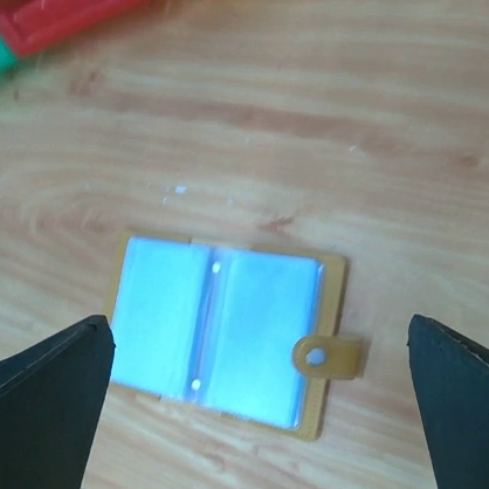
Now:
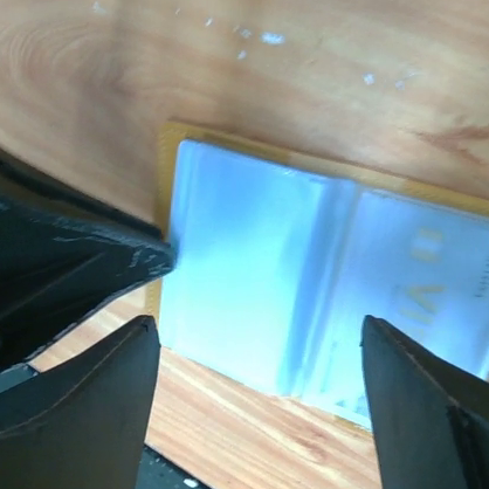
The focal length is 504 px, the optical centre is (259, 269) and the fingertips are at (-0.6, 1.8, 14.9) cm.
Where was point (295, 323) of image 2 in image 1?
[194, 347]
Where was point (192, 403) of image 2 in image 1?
[130, 443]
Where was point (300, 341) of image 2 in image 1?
[196, 360]
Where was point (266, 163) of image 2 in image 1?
[178, 244]
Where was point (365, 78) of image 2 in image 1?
[227, 203]
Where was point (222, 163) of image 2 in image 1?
[153, 248]
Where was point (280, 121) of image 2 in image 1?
[185, 227]
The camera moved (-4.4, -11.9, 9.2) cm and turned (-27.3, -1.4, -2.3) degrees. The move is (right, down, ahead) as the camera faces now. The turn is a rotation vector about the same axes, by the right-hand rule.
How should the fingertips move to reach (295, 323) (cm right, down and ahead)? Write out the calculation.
In image 1: (194, 347)
Lens distortion: small
With the camera's turn undone = (194, 347) rotated by (27.3, 1.4, 2.3) degrees = (206, 98)
Disparity in y = 98 - 323 = -225 px
Pixels from centre = 98 - 269 = -171 px
Depth = (focal length · move down - pixels from centre · move ahead) / disparity = (504 · (-11.9) - (-171) · 9.2) / (-225) = (-5997.6 - (-1573.2)) / (-225) = -4424.4 / (-225) = 19.7 cm
Right of the camera = (x - centre x) · depth / focal length = (295 - 259) · 19.7 / 504 = 1.4 cm
Down from the camera = (y - centre y) · depth / focal length = (323 - 269) · 19.7 / 504 = 2.1 cm
From the fingertips = (right, down, depth) - fingertips = (1.4, 2.1, 19.7) - (-0.6, 1.8, 14.9) = (2.0, 0.3, 4.8) cm
If I closed now, would that point be between the fingertips? no
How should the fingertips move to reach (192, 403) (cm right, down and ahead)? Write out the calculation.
In image 1: (130, 443)
Lens distortion: small
With the camera's turn undone = (130, 443) rotated by (27.3, 1.4, 2.3) degrees = (147, 191)
Disparity in y = 191 - 403 = -212 px
Pixels from centre = 191 - 269 = -78 px
Depth = (focal length · move down - pixels from centre · move ahead) / disparity = (504 · (-11.9) - (-78) · 9.2) / (-212) = (-5997.6 - (-717.6)) / (-212) = -5280 / (-212) = 24.9 cm
Right of the camera = (x - centre x) · depth / focal length = (192 - 259) · 24.9 / 504 = -3.3 cm
Down from the camera = (y - centre y) · depth / focal length = (403 - 269) · 24.9 / 504 = 6.6 cm
From the fingertips = (right, down, depth) - fingertips = (-3.3, 6.6, 24.9) - (-0.6, 1.8, 14.9) = (-2.7, 4.8, 10.0) cm
If I closed now, would that point be between the fingertips? no
